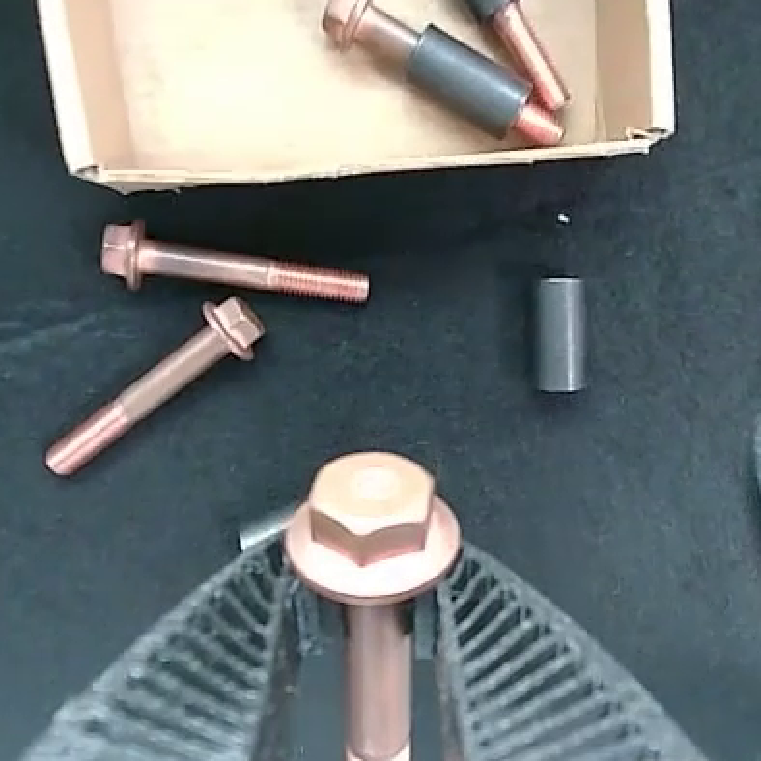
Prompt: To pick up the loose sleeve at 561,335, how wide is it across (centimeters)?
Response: About 1.5 cm across.

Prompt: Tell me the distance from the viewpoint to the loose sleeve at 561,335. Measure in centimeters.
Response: Around 26.1 cm.

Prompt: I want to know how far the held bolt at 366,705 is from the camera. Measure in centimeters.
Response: Estimated at 12.9 cm.

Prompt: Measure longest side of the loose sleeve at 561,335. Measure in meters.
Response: 0.034 m, roughly.

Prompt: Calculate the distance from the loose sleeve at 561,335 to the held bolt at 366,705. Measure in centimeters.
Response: Just about 15.5 cm.

